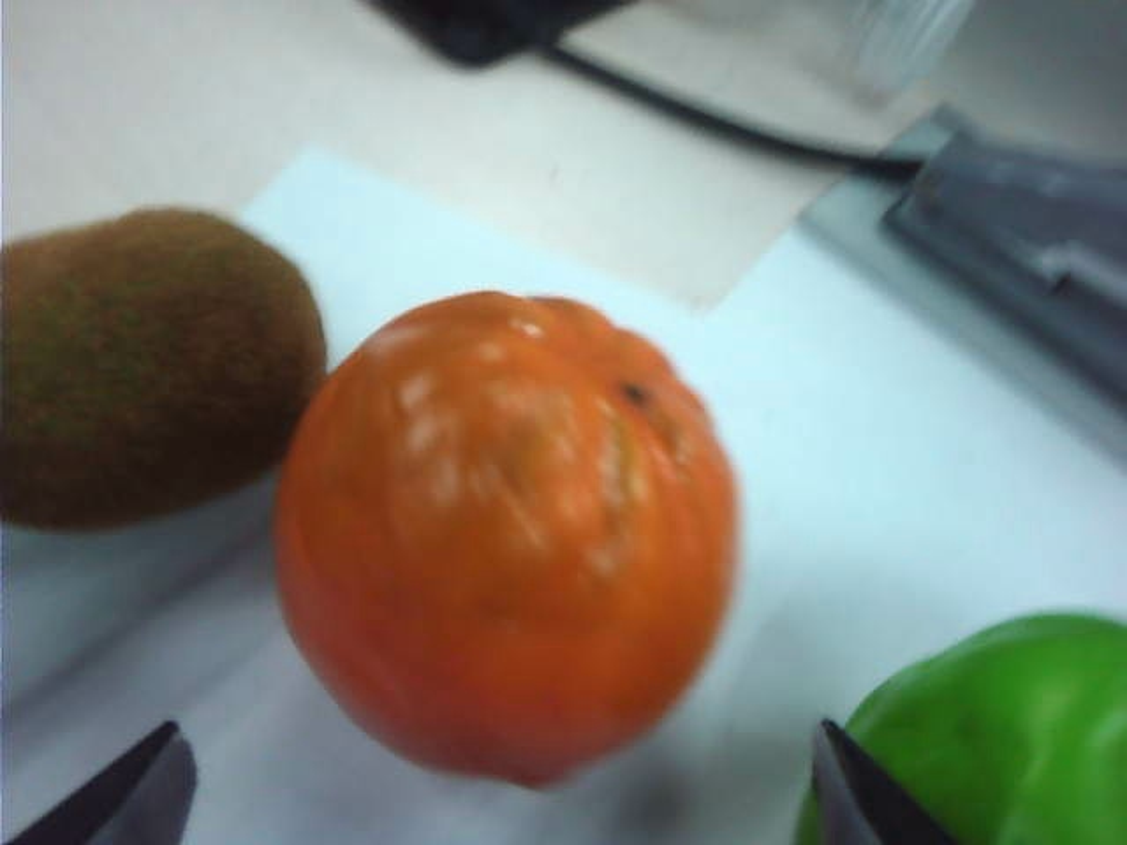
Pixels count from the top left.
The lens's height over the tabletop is 16.3 centimeters.
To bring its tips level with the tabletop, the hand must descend 6.3 centimeters.
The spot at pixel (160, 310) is 5.0 centimeters above the tabletop.
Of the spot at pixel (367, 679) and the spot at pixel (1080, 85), the spot at pixel (1080, 85) is lower.
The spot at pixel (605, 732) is 5.1 centimeters above the tabletop.
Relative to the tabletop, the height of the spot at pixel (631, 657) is 6.2 centimeters.
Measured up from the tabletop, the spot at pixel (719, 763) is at 0.0 centimeters.
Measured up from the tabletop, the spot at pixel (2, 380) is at 4.5 centimeters.
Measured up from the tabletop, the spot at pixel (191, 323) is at 4.9 centimeters.
